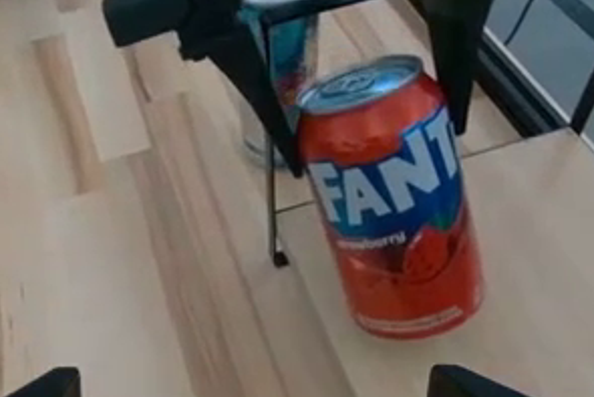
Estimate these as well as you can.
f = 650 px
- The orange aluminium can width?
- 6.1 cm.
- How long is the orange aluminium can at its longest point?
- 12.8 cm.
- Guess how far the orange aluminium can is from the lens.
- 25.8 cm.
